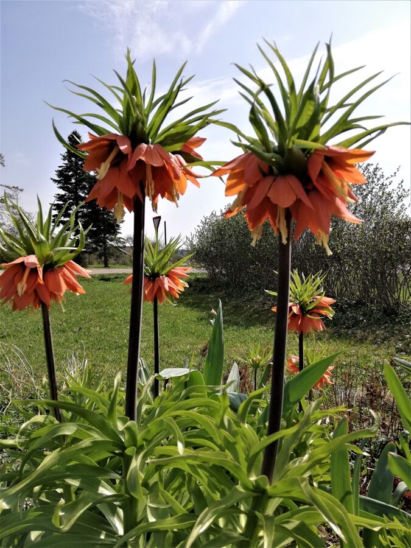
A straight line from the crown imperial flower at x=140, y=143 to the orange flower with dark veins at x=329, y=190 would be 300 millimetres long.
A straight line from the flower stalk at x=279, y=352 to the green leaf at x=341, y=471 would be 231 millimetres long.
The distance between the lens and the crown imperial flower at x=140, y=143 is 863 millimetres.
To fit around the crown imperial flower at x=140, y=143, the fingers should spread 244 millimetres.
In this photo, of the orange flower with dark veins at x=329, y=190 and the green leaf at x=341, y=471, the more distant one is the green leaf.
